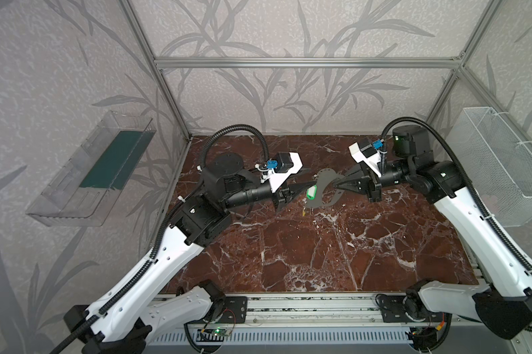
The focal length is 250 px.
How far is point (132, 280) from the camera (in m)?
0.389
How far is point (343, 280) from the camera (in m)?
0.816
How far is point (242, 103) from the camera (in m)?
1.142
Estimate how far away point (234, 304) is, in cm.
76.3
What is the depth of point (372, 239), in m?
0.900
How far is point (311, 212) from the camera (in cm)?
96.8
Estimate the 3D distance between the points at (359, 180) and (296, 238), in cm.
45.2
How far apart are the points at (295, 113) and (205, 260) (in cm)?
73.3
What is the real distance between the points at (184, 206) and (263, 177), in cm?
15.3
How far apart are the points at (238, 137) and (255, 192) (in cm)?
77.7
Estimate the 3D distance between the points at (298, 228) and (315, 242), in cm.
8.2
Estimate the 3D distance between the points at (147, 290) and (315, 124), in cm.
98.0
